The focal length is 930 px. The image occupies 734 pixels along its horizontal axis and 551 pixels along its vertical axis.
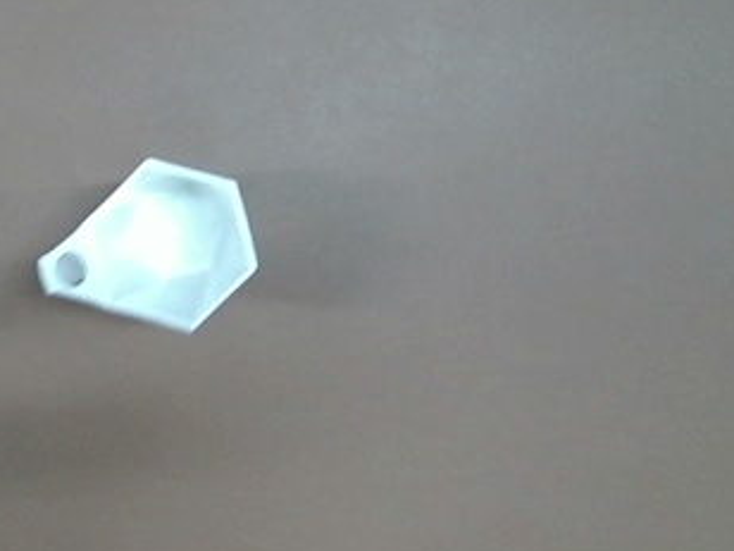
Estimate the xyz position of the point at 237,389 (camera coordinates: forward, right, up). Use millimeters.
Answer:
(565, -80, -70)

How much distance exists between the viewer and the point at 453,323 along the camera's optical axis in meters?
0.583

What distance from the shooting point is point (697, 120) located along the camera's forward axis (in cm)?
59.3

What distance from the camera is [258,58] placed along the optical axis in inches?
21.41

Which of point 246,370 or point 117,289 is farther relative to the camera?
point 246,370

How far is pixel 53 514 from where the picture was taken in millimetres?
554

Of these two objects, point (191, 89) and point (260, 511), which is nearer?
point (191, 89)

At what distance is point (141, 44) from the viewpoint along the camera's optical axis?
53.1cm

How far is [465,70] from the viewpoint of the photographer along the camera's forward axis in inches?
22.27

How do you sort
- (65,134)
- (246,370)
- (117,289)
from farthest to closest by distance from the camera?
1. (246,370)
2. (65,134)
3. (117,289)

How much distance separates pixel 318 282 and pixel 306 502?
138 millimetres

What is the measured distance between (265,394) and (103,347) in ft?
0.341

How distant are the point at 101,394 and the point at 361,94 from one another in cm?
24.1

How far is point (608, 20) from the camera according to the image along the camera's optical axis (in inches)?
22.70

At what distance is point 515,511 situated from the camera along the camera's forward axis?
0.603 meters

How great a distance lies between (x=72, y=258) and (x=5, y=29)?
15.7 centimetres

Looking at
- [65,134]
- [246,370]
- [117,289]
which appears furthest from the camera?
[246,370]

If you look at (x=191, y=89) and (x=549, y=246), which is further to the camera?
(x=549, y=246)

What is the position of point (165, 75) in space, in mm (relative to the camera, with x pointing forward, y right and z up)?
(535, -119, 119)

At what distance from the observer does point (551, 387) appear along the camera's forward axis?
1.960 ft

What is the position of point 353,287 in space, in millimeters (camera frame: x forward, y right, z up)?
(569, -9, -7)

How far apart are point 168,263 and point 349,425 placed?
0.555 ft

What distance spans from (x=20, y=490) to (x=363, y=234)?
265mm
